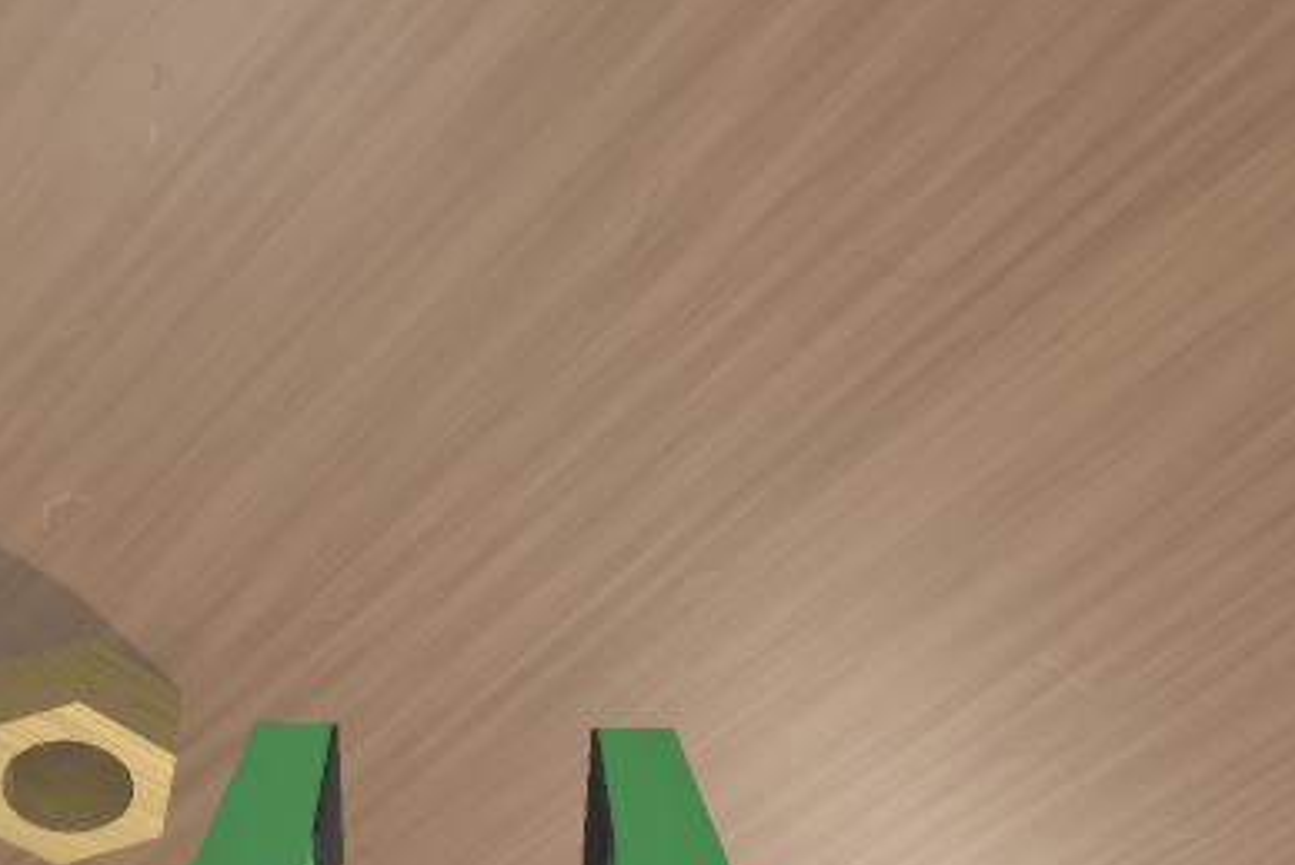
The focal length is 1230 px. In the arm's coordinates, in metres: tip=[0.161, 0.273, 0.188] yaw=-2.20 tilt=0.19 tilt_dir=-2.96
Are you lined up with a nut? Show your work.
Nut: at (61, 789)
Going straight down, the gripper lands at: (389, 374)
Offset right in the picture ≈ -0.070 m
Offset up in the picture ≈ -0.087 m
Picture right, in the arm's axes = (cos(yaw), sin(yaw)) = (cos(-2.20), sin(-2.20)) = (-0.589, -0.808)
Picture up, in the arm's axes = (-sin(yaw), cos(yaw)) = (0.808, -0.589)
Move = offset right × picture right + offset up × picture up = -0.070 × (-0.589, -0.808) + (-0.087) × (0.808, -0.589) = (-0.029, 0.108) m
Target = tip + move = (0.161, 0.273) + (-0.029, 0.108) = (0.132, 0.381) m
Length of the move = √((-0.029)² + 0.108²) = 0.112 m
Lined up (within 0.02 m)? 0.112 ≥ 0.02, so no
